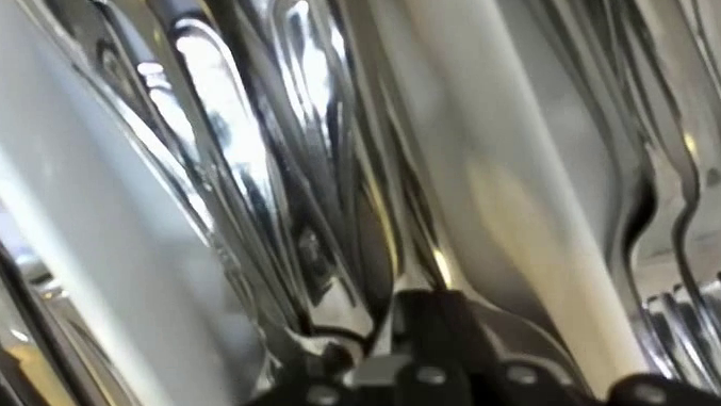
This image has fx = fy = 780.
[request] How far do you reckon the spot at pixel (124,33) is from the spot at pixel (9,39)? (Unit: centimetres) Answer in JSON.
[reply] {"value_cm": 2.4}
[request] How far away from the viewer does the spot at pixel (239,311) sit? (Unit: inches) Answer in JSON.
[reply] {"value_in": 7.4}
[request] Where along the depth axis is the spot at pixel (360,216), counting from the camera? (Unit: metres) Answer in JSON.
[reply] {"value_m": 0.187}
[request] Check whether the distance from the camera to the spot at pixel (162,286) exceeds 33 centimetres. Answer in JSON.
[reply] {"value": false}
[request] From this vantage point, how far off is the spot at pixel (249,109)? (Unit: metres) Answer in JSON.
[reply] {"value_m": 0.179}
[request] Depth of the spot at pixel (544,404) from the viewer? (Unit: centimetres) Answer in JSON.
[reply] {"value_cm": 11.9}
